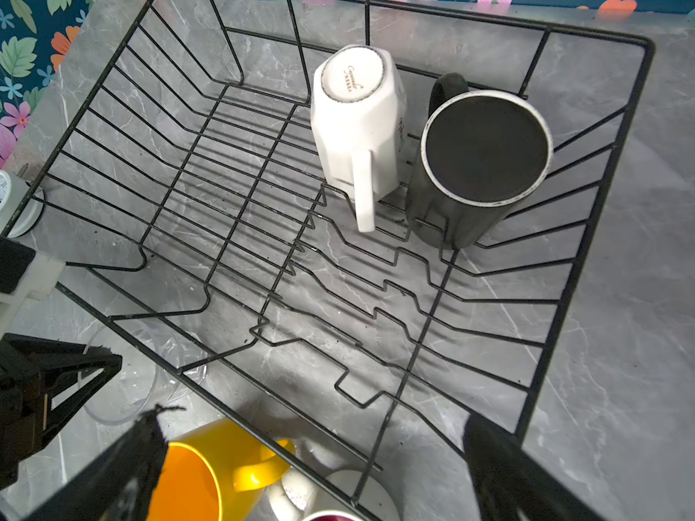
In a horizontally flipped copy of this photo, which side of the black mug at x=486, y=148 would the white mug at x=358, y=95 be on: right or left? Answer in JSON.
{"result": "right"}
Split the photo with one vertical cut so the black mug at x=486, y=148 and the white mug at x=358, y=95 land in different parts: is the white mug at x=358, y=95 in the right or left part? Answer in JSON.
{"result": "left"}
